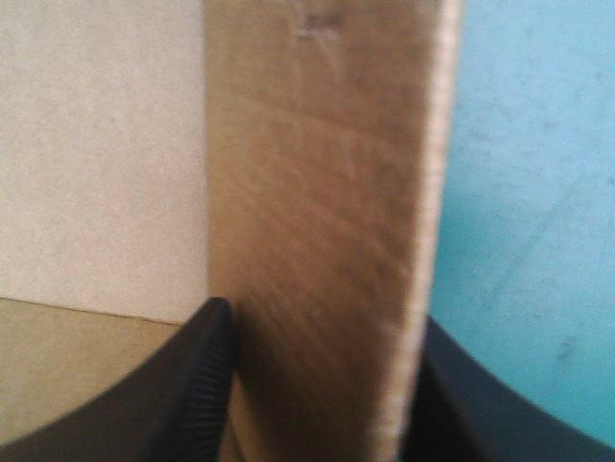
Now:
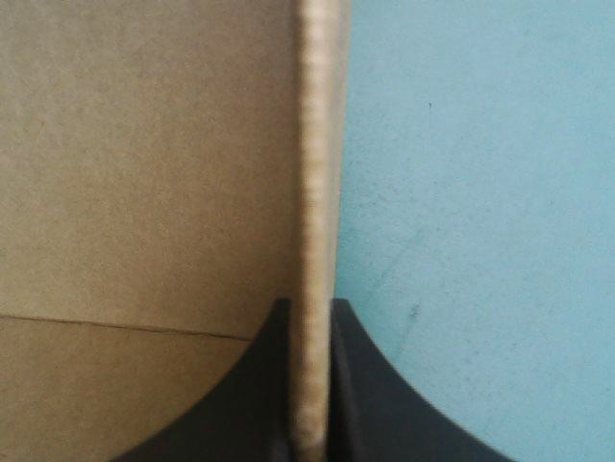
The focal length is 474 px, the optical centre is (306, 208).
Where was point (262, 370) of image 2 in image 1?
on the gripper
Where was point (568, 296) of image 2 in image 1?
out of view
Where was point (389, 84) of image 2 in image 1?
out of view
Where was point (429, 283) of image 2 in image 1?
[597, 293]
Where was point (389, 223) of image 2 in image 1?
[500, 185]
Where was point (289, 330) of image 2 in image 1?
on the gripper
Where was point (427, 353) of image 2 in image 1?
[599, 417]
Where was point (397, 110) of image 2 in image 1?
out of view
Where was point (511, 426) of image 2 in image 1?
out of view
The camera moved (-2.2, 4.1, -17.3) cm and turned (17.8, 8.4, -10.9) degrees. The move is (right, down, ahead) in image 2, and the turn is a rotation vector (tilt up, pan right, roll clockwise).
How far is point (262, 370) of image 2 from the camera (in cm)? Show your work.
In image 1: it moves with the camera, so can't triangulate
Estimated depth ≈ 8.5 cm
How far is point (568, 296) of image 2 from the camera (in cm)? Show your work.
In image 1: out of view, so can't triangulate
Estimated depth ≈ 32.1 cm
